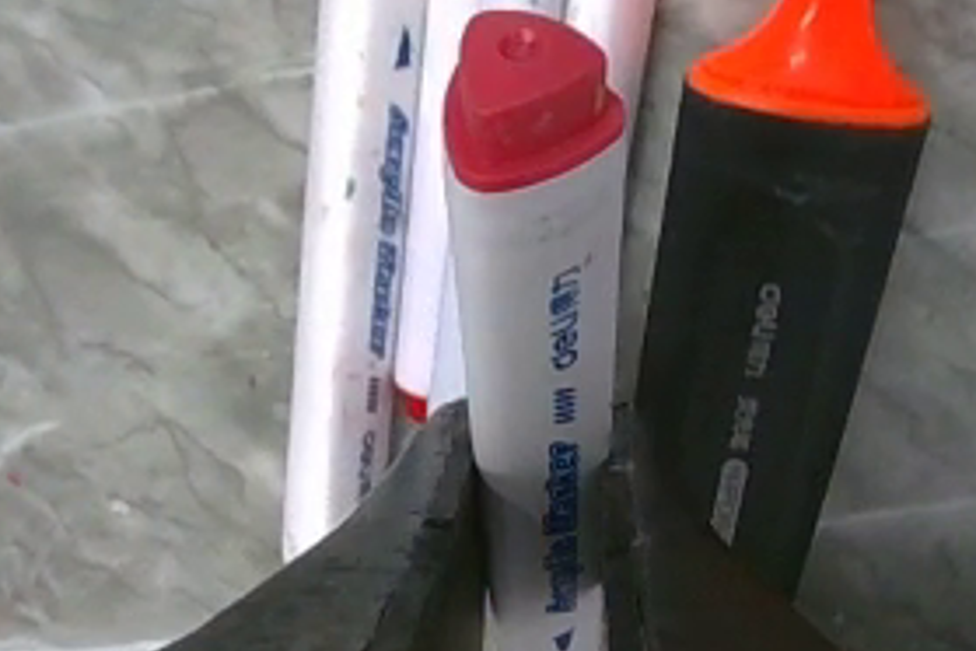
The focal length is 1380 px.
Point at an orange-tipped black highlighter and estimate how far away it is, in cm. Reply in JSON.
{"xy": [802, 127], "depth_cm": 14.8}
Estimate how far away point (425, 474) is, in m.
0.121
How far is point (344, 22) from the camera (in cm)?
15.5
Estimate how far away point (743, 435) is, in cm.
16.6
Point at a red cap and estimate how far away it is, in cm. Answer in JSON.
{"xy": [533, 110], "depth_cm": 9.4}
